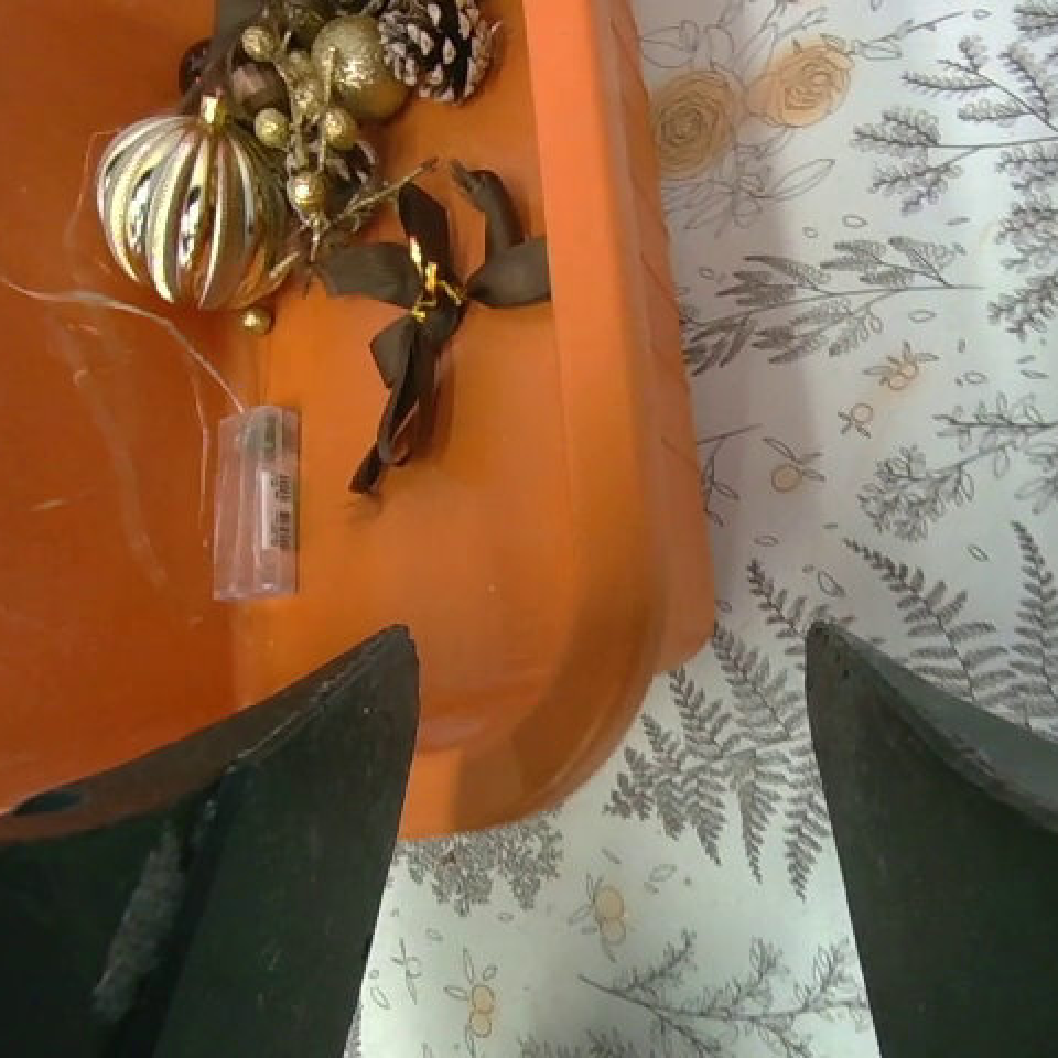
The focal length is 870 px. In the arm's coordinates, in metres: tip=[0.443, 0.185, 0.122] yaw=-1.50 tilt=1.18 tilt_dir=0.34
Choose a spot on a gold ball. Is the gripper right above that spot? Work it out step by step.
Gold ball: at (347, 49)
Spot straight below the gripper: (606, 650)
Gap right in the picture: about -0.150 m
Gap up in the picture: about 0.238 m
Picture right, in the arm's axes = (cos(yaw), sin(yaw)) = (cos(-1.50), sin(-1.50)) = (0.071, -0.997)
Picture up, in the arm's axes = (-sin(yaw), cos(yaw)) = (0.997, 0.071)
Move = gap right * picture right + gap up * picture up = -0.150 * (0.071, -0.997) + 0.238 * (0.997, 0.071) = (0.227, 0.166) m
Goal = tip + move = (0.443, 0.185) + (0.227, 0.166) = (0.670, 0.351) m
Length of the move = sqrt(0.227^2 + 0.166^2) = 0.281 m
Lined up (within 0.02 m)? 0.281 >= 0.02, so no
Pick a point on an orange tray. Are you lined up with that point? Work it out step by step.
Orange tray: at (536, 552)
Spot straight below the gripper: (606, 650)
Gap right in the picture: about -0.092 m
Gap up in the picture: about 0.046 m
Picture right, in the arm's axes = (cos(yaw), sin(yaw)) = (cos(-1.50), sin(-1.50)) = (0.071, -0.997)
Picture up, in the arm's axes = (-sin(yaw), cos(yaw)) = (0.997, 0.071)
Move = gap right * picture right + gap up * picture up = -0.092 * (0.071, -0.997) + 0.046 * (0.997, 0.071) = (0.039, 0.095) m
Goal = tip + move = (0.443, 0.185) + (0.039, 0.095) = (0.482, 0.280) m
Length of the move = sqrt(0.039^2 + 0.095^2) = 0.103 m
Lined up (within 0.02 m)? 0.103 >= 0.02, so no
